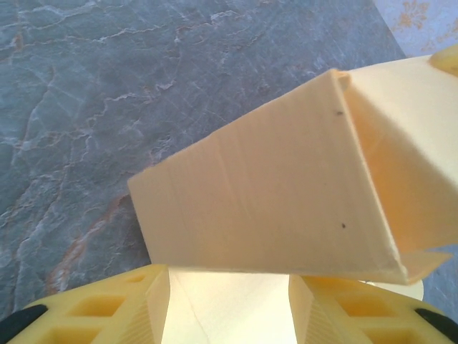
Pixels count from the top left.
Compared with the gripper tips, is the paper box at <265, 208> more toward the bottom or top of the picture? The paper box at <265, 208> is nearer the top of the picture than the gripper tips.
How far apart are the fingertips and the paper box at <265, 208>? 35 mm away.
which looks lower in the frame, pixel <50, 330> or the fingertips Pixel <50, 330> is lower in the frame.
